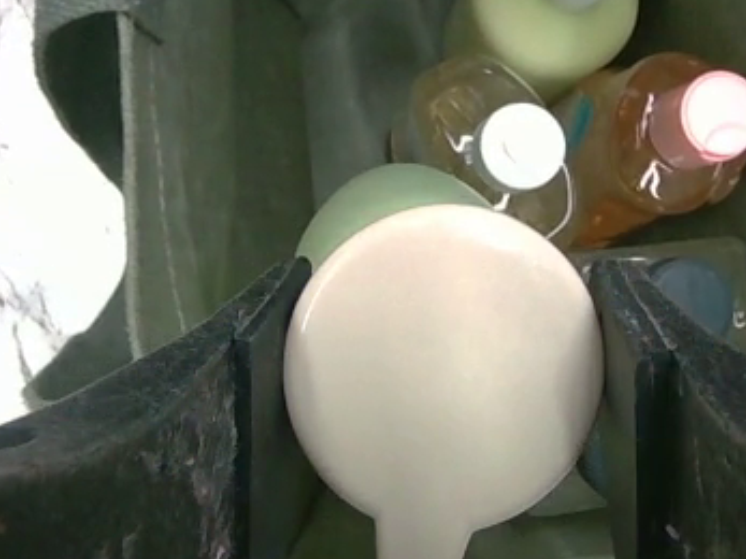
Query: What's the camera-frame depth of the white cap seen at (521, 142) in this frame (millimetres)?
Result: 293 mm.
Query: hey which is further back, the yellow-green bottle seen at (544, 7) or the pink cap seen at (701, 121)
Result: The yellow-green bottle.
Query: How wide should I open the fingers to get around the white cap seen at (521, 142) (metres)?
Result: 0.031 m.
